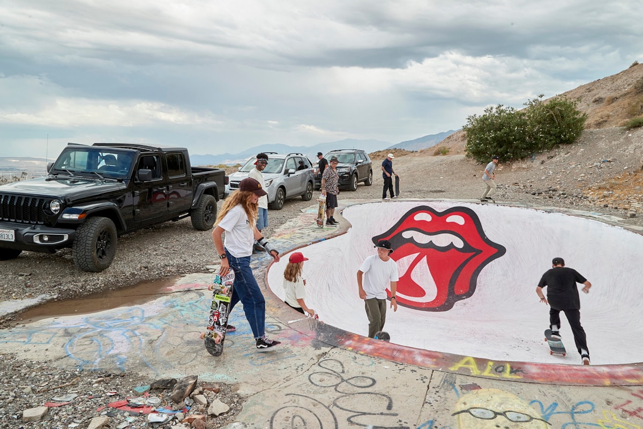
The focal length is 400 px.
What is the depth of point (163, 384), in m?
3.617
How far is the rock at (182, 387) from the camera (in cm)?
348.4
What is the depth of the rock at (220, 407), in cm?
331.6
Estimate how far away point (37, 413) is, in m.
3.115
